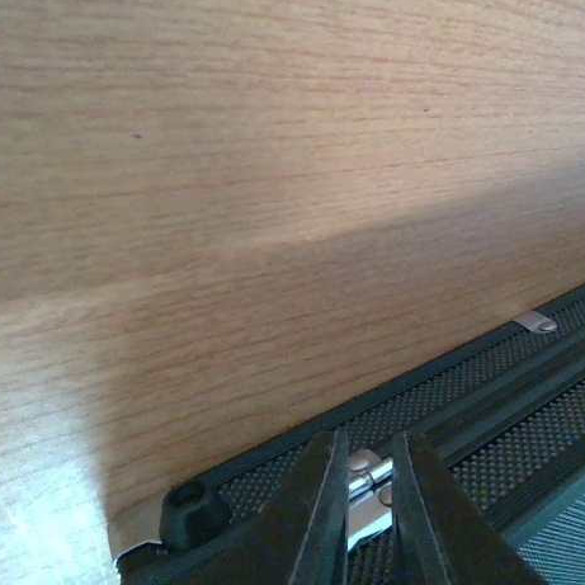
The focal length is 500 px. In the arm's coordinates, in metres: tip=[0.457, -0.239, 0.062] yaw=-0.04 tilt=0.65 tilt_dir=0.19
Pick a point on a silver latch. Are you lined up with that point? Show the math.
Silver latch: at (368, 489)
Where the gripper would land if it went straight down: (269, 373)
Offset right in the image ≈ 0.009 m
Offset up in the image ≈ -0.019 m
Image right, in the arm's axes = (cos(yaw), sin(yaw)) = (cos(-0.04), sin(-0.04)) = (0.999, -0.040)
Image up, in the arm's axes = (-sin(yaw), cos(yaw)) = (0.040, 0.999)
Move = offset right × image right + offset up × image up = 0.009 × (0.999, -0.040) + (-0.019) × (0.040, 0.999) = (0.008, -0.019) m
Target = tip + move = (0.457, -0.239) + (0.008, -0.019) = (0.465, -0.258) m
Length of the move = √(0.008² + (-0.019)²) = 0.021 m
Lined up (within 0.02 m)? 0.021 ≥ 0.02, so no
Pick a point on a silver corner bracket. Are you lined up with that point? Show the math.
Silver corner bracket: at (538, 324)
Where the gripper would land if it went straight down: (269, 373)
Offset right in the image ≈ 0.099 m
Offset up in the image ≈ -0.005 m, ignoring height (the point only appears above the landing spot because of the viewpoint)
Image right, in the arm's axes = (cos(yaw), sin(yaw)) = (cos(-0.04), sin(-0.04)) = (0.999, -0.040)
Image up, in the arm's axes = (-sin(yaw), cos(yaw)) = (0.040, 0.999)
Move = offset right × image right + offset up × image up = 0.099 × (0.999, -0.040) + (-0.005) × (0.040, 0.999) = (0.099, -0.009) m
Target = tip + move = (0.457, -0.239) + (0.099, -0.009) = (0.556, -0.248) m
Length of the move = √(0.099² + (-0.009)²) = 0.099 m
Lined up (within 0.02 m)? 0.099 ≥ 0.02, so no
